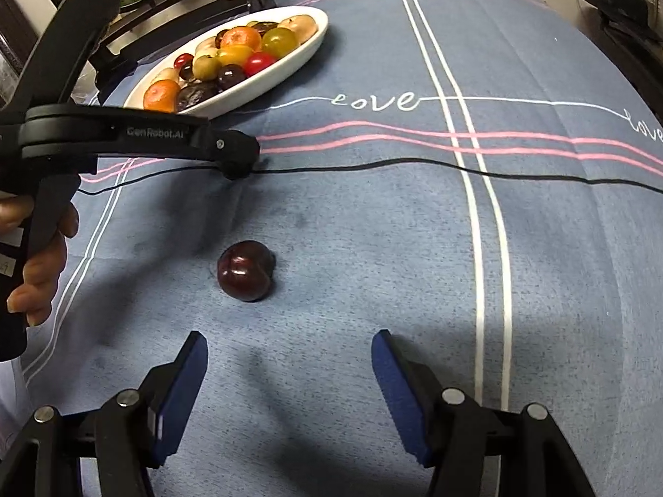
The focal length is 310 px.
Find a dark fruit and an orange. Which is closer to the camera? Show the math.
Dark fruit: pixel (246, 265), depth: about 15.3 cm
Orange: pixel (159, 97), depth: about 27.0 cm
Comparison: 15.3 < 27.0
Closer: dark fruit
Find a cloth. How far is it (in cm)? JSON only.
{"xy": [556, 293], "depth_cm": 10.3}
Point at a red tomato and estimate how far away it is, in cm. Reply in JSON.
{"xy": [260, 61], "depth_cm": 23.9}
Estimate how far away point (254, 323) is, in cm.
15.4
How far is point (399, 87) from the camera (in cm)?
20.0
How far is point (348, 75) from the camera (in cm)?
22.8
